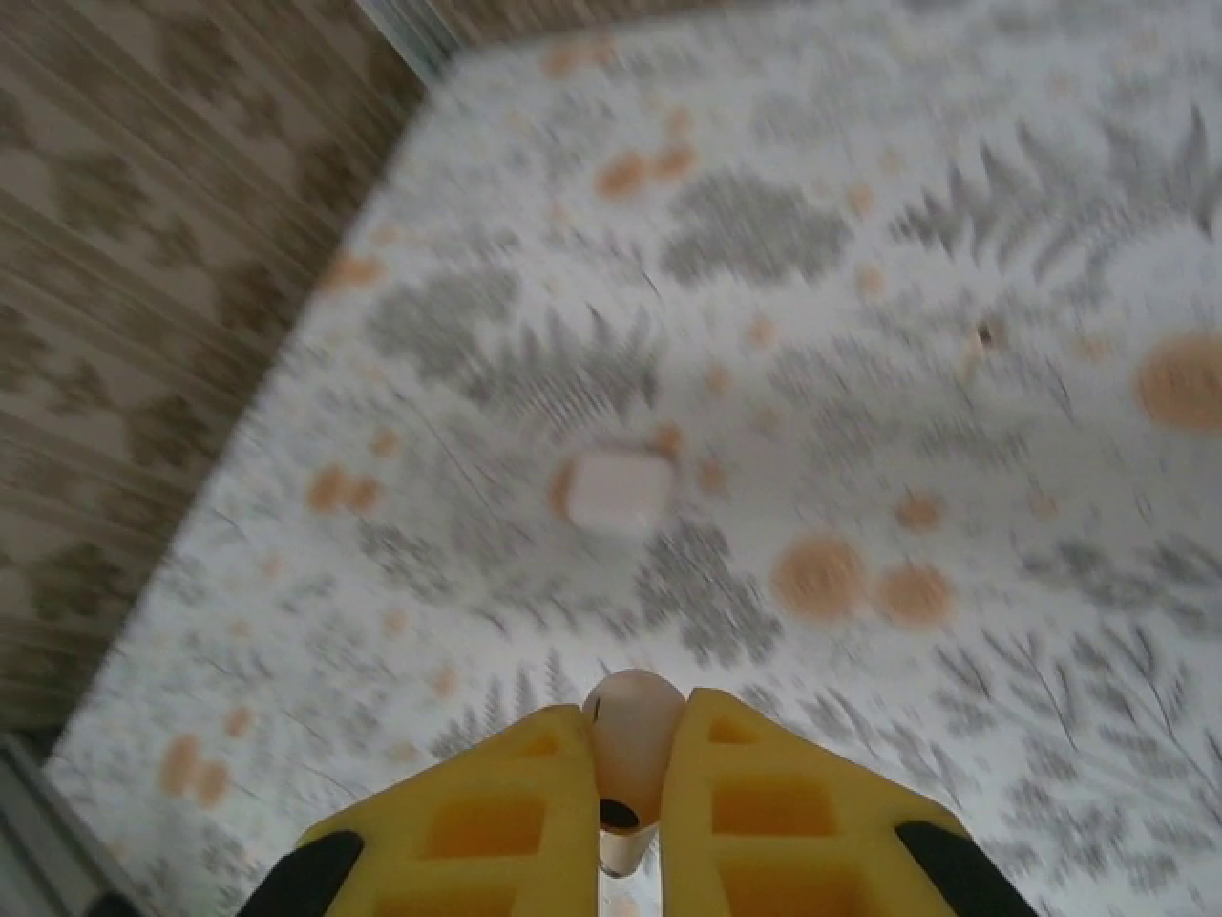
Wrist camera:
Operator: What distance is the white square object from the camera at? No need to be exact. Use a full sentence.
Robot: In camera coordinates, the white square object has a depth of 387 millimetres.
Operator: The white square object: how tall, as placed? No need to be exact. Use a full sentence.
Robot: The white square object stands 19 millimetres high.
